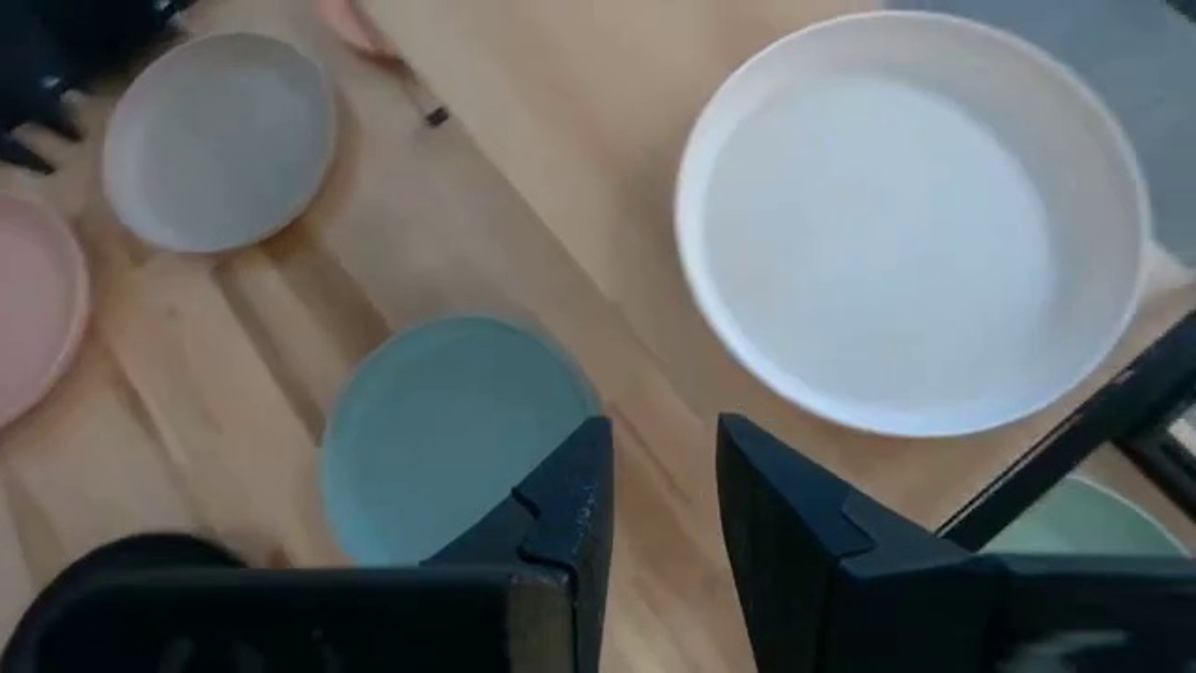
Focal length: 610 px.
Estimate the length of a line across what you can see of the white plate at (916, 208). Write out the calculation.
Physical size ≈ 18.1 cm
Opposite edges: (681, 174), (1140, 273)
Apparent size = sqrt((1140 - 681)^2 + (273 - 174)^2) = 470 px
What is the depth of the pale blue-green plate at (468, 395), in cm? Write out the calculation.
Physical size ≈ 18.3 cm
Opposite edges: (327, 517), (543, 339)
Apparent size = sqrt((543 - 327)^2 + (517 - 339)^2) = 280 px
Depth = focal length * physical size / apparent size = 610 * 18.3 / 280 = 39.9 cm
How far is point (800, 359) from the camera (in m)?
0.245
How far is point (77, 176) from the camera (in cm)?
48.7
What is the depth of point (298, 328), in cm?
44.2
